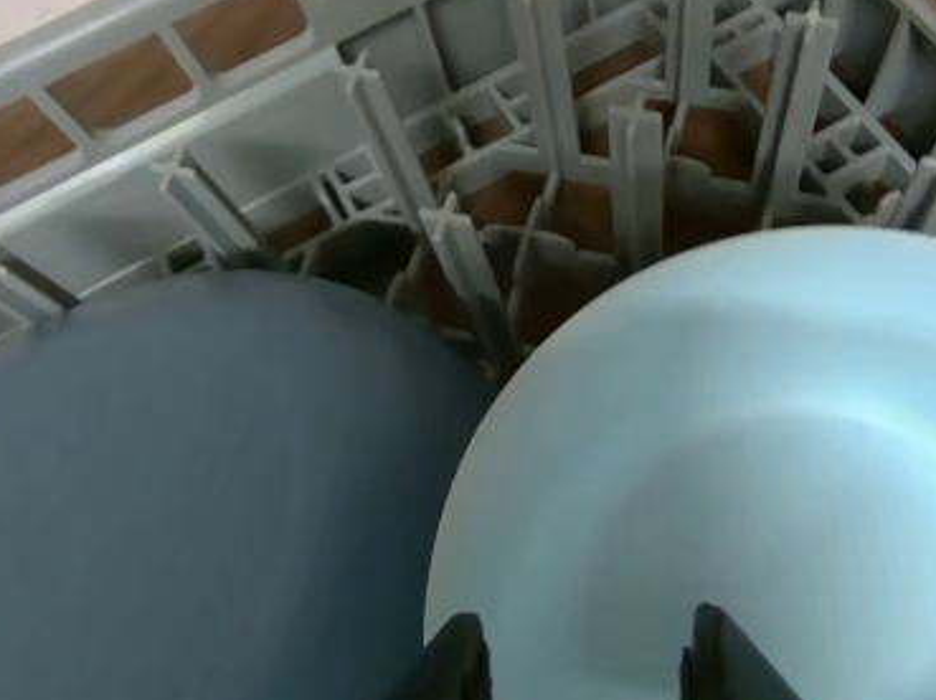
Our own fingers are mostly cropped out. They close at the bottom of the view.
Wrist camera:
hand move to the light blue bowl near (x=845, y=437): Right: 4.5 centimeters, up: 0.7 centimeters, forward: 4.7 centimeters.
